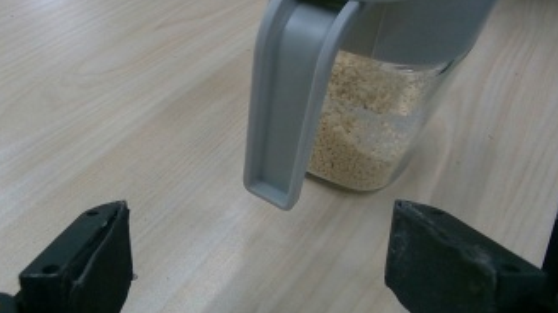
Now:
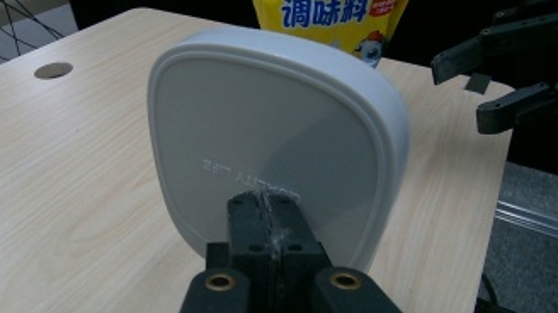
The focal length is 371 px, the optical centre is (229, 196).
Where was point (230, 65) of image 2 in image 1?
out of view
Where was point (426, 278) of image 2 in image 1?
[510, 125]
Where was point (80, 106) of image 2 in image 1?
out of view
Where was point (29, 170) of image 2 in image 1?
[34, 11]
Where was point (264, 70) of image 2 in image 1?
moved
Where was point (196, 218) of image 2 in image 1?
out of view
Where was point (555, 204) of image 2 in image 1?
out of view
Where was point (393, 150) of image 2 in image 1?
moved
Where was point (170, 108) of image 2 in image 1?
out of view
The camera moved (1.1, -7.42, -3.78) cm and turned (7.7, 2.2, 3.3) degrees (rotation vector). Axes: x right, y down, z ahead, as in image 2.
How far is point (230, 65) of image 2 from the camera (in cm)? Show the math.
In image 1: out of view, so can't triangulate
Estimated depth ≈ 9.0 cm
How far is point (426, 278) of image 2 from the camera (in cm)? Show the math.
In image 1: (510, 125)
Lens distortion: small
With the camera's turn undone = (510, 125) rotated by (-7.7, -2.2, -3.3) degrees = (480, 162)
Disparity in y = 162 − 278 = -116 px
Pixels from centre = 162 − 196 = -34 px
Depth = (focal length × move down − pixels from centre × move ahead) / disparity = (371 × (-7.42) − (-34) × (-3.78)) / (-116) = (-2752.82 − 128.52) / (-116) = -2881.34 / (-116) = 24.8 cm
